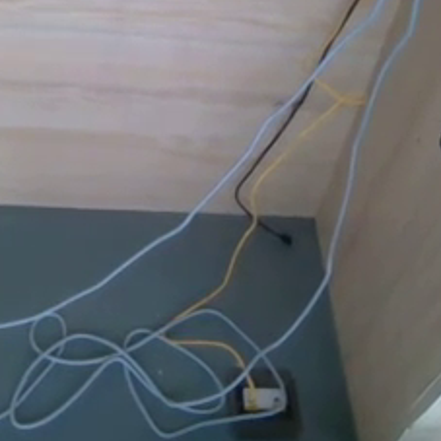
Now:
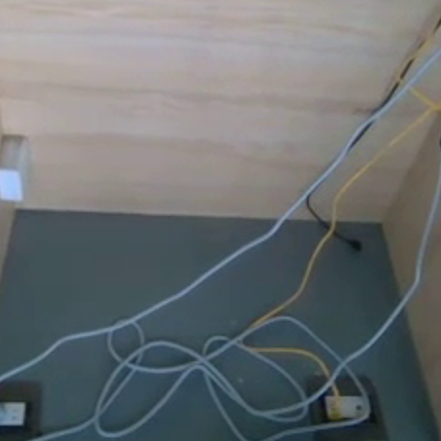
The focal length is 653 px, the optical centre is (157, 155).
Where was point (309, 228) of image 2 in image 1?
[237, 222]
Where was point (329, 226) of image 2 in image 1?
[253, 219]
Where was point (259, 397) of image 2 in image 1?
[176, 389]
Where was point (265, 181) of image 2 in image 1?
[192, 175]
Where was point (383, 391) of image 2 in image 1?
[301, 383]
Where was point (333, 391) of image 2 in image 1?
[248, 383]
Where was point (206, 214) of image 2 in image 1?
[137, 208]
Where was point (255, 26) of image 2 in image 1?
[164, 18]
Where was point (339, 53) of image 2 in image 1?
[251, 46]
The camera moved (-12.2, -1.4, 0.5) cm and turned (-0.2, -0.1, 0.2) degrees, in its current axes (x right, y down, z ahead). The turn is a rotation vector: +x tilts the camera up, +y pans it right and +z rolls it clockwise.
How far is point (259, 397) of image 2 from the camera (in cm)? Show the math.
Match in image 1: (176, 389)
Lens distortion: small
Corrected for the turn = (176, 389) rotated by (0.2, 0.1, -0.2) degrees = (178, 386)
Parallax in x = 178 - 259 = -81 px
Pixels from centre = 178 - 157 = 21 px
Depth = (focal length × move right - pixels from centre × move ahead) / parallax = (653 × (-12.2) - 21 × 0.5) / (-81) = (-7966.6 - 10.5) / (-81) = -7977.1 / (-81) = 98.5 cm
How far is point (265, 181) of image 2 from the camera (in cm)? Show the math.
Match in image 1: (192, 175)
Lens distortion: small
Corrected for the turn = (192, 175) rotated by (0.2, 0.1, -0.2) degrees = (193, 173)
Parallax in x = 193 - 265 = -72 px
Pixels from centre = 193 - 157 = 36 px
Depth = (focal length × move right - pixels from centre × move ahead) / parallax = (653 × (-12.2) - 36 × 0.5) / (-72) = (-7966.6 - 18) / (-72) = -7984.6 / (-72) = 110.9 cm
